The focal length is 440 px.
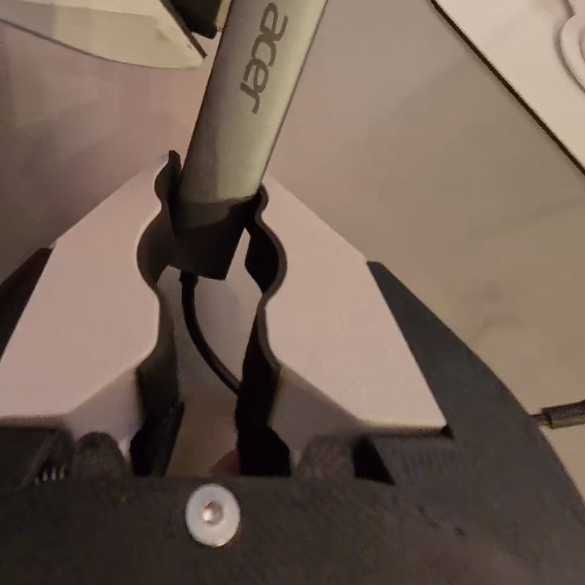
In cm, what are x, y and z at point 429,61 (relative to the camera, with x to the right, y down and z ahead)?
(7.4, -13.0, 24.4)

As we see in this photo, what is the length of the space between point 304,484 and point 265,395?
0.068ft

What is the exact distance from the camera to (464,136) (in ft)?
0.78

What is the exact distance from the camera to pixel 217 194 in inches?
4.37

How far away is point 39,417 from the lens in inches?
2.44

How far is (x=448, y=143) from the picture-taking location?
23.2cm

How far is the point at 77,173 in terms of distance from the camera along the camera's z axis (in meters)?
0.15

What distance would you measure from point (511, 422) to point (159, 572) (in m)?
0.05

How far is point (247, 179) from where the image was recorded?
110 mm

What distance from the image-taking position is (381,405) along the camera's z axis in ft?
0.24

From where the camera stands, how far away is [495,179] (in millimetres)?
236

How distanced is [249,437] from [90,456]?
104 millimetres

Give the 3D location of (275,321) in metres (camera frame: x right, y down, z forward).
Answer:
(-0.004, 0.004, 0.081)

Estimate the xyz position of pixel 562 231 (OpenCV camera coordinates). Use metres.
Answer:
(0.127, -0.034, 0.243)

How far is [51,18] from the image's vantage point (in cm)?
7.2
